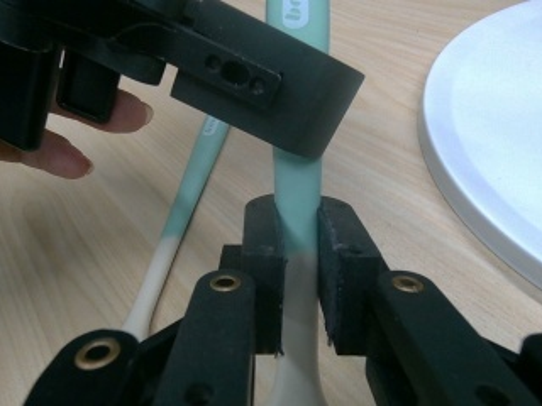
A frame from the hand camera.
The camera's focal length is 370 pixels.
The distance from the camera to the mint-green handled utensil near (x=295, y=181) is 0.09 metres.
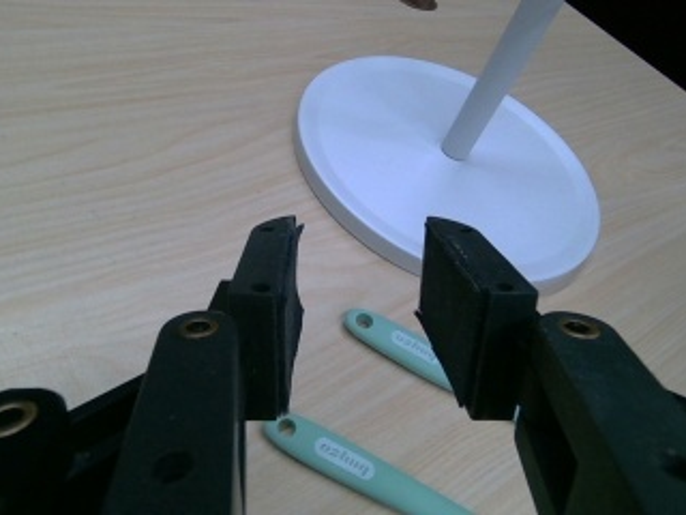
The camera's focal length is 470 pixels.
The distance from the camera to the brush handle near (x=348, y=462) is 0.17 metres.
